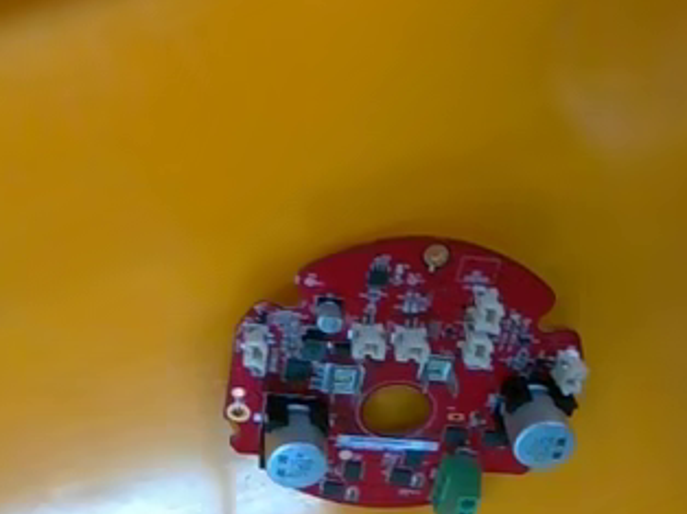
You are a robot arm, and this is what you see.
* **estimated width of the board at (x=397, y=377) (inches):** 3
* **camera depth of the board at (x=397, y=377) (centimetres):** 23
